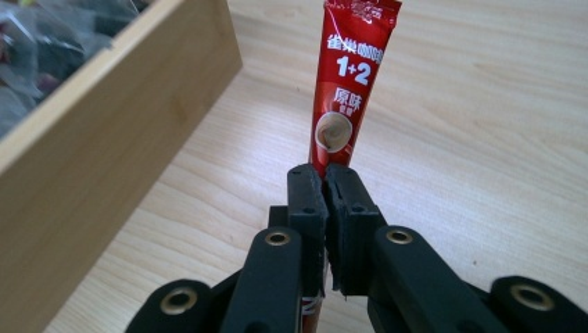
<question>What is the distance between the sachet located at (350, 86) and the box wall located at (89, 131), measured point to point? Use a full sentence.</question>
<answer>As the crow flies, the sachet located at (350, 86) to the box wall located at (89, 131) is 118 mm.</answer>
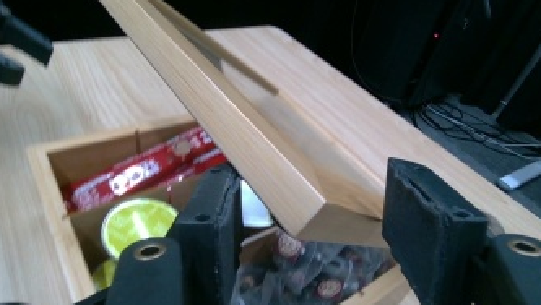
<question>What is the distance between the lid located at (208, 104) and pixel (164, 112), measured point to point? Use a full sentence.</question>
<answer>As the crow flies, the lid located at (208, 104) to pixel (164, 112) is 368 mm.</answer>
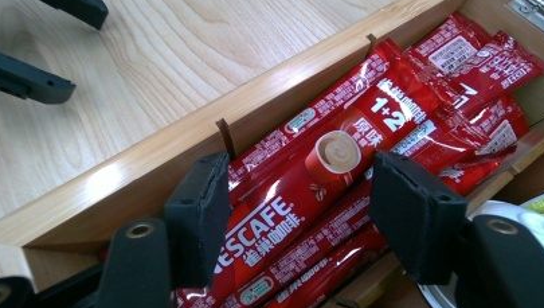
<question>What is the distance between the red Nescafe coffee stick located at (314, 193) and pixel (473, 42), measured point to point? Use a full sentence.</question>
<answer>As the crow flies, the red Nescafe coffee stick located at (314, 193) to pixel (473, 42) is 112 mm.</answer>
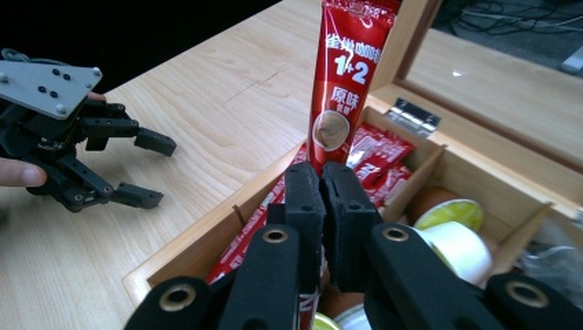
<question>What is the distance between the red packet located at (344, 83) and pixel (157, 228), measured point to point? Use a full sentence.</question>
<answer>As the crow flies, the red packet located at (344, 83) to pixel (157, 228) is 251 mm.</answer>
